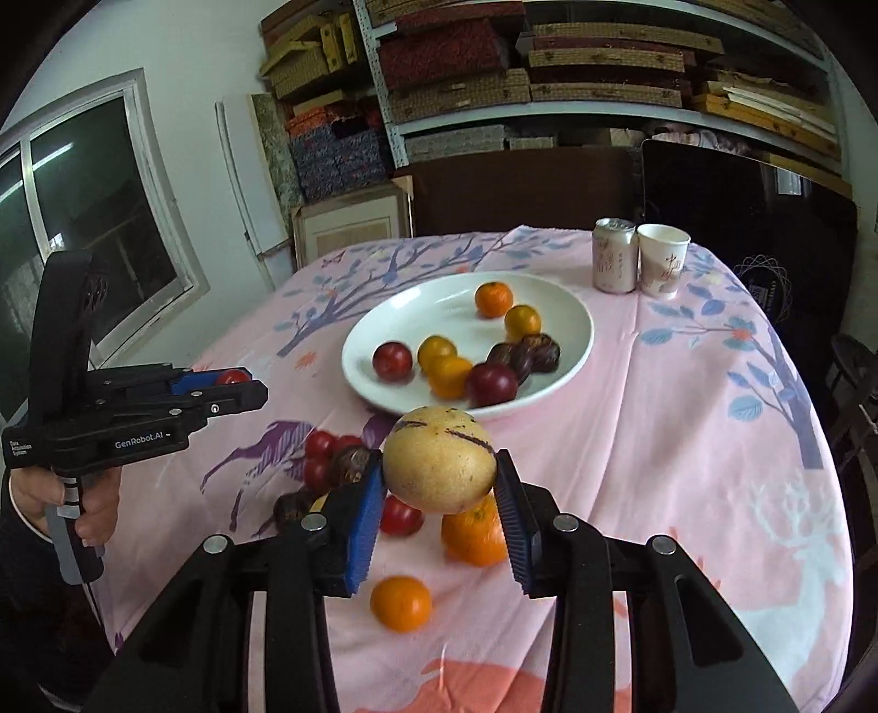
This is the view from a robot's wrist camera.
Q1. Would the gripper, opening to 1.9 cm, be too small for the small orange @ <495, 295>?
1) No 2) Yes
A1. 2) Yes

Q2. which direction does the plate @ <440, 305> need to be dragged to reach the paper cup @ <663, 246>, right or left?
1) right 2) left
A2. 1) right

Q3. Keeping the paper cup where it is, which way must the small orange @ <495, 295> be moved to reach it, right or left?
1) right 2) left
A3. 1) right

